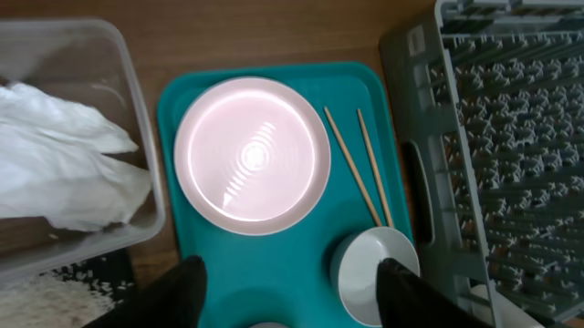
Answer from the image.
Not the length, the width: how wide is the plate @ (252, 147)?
7.3 in
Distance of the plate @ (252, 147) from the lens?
14.4 in
